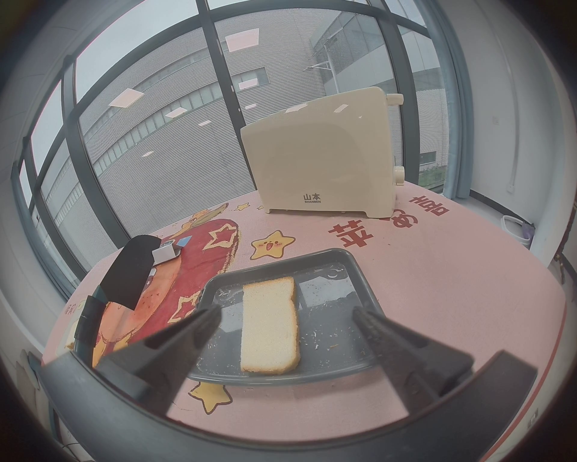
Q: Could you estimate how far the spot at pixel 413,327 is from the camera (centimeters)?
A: That's 8.3 cm.
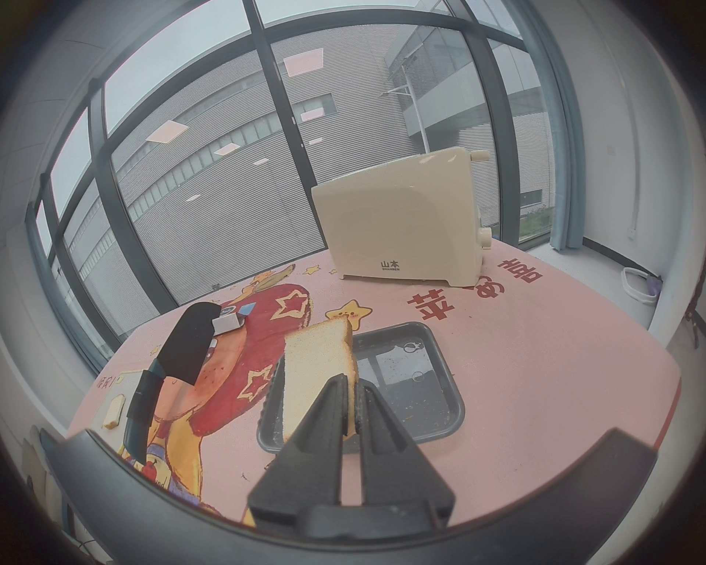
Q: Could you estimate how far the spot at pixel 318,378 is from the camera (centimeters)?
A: That's 9.9 cm.
